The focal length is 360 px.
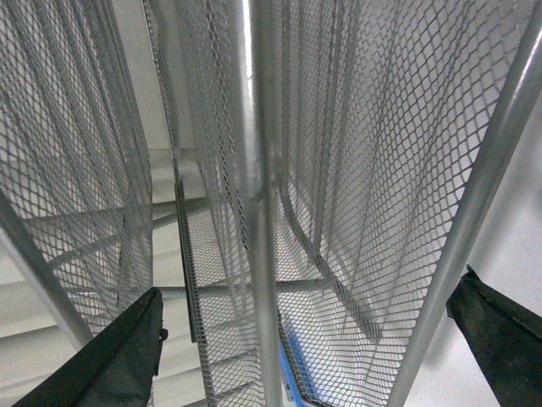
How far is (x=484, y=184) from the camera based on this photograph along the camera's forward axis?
87 mm

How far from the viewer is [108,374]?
0.070 metres

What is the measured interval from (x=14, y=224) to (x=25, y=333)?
526 mm

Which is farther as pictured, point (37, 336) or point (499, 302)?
point (37, 336)

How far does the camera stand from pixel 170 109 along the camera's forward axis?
15.34 inches

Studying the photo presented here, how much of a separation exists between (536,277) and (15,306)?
559mm

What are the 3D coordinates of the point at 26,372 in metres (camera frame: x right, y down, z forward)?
(-0.367, 0.254, 0.525)

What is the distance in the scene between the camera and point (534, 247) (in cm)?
12.6

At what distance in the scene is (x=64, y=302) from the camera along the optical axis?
10.6 centimetres

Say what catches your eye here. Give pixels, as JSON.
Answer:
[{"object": "rack", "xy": [247, 168]}]

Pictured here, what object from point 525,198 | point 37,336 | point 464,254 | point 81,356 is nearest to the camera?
point 81,356

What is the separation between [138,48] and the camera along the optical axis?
1.174 ft

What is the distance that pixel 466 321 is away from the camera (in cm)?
9.5

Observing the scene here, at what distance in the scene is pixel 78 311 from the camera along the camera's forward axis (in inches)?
4.46

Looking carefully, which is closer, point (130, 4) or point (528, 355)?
point (528, 355)

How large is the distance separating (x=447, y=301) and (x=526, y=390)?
2.9 cm

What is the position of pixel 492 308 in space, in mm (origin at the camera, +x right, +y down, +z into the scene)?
(52, 25, 84)
